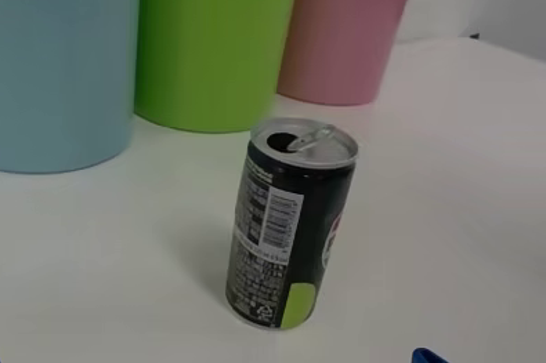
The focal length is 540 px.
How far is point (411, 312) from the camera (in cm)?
31.8
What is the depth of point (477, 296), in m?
0.34
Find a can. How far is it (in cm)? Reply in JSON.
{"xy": [293, 191], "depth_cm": 24.8}
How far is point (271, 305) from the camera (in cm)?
28.7
